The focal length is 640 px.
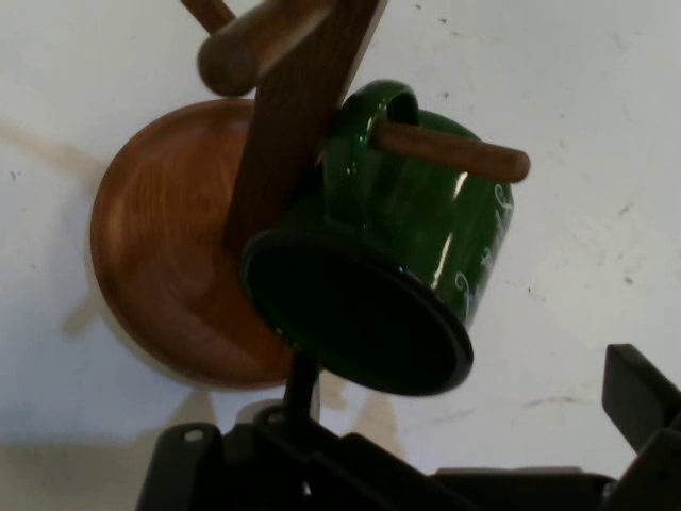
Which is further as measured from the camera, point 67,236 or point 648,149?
point 648,149

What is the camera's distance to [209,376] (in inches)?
11.76

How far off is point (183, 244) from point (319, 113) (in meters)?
0.151

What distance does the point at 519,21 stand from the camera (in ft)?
1.428

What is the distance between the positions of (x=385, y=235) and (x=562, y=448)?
7.82 inches

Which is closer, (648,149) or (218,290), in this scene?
(218,290)

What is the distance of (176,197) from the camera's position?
1.058 ft

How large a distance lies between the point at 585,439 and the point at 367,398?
0.119 m

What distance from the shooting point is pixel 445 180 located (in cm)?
21.5

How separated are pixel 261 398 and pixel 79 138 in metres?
0.162

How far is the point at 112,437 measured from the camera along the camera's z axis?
28.6 centimetres

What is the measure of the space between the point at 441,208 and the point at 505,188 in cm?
4.5

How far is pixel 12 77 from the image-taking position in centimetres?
33.6

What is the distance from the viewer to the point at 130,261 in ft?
1.000

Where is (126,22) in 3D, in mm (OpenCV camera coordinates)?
(-120, -130, 363)

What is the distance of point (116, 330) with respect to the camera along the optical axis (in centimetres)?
30.3

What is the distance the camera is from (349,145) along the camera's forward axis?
0.190m

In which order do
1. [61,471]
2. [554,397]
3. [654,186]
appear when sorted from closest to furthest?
[61,471], [554,397], [654,186]

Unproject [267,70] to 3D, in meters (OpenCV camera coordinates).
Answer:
(-0.012, -0.029, 0.101)

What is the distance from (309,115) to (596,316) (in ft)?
0.811

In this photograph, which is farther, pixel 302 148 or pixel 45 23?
pixel 45 23

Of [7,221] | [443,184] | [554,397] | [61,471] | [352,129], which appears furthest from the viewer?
[554,397]

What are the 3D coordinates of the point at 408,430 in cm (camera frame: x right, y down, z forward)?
(3.3, 8.7, 31.9)
